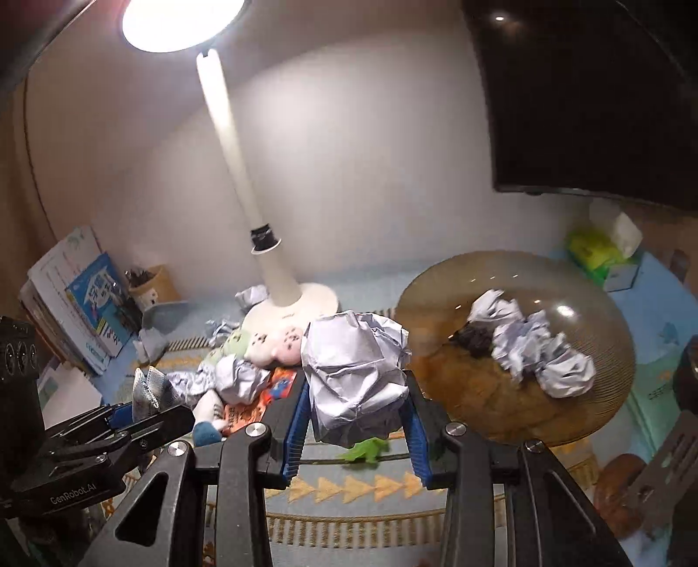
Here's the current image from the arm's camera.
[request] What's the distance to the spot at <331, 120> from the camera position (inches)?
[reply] Looks like 12.6 inches.
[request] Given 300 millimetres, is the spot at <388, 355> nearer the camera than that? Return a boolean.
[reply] true
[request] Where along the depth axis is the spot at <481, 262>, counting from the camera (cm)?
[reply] 33.2 centimetres from the camera.
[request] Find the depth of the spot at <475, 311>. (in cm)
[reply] Depth: 30.4 centimetres.
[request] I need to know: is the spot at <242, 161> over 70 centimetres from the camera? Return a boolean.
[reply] false
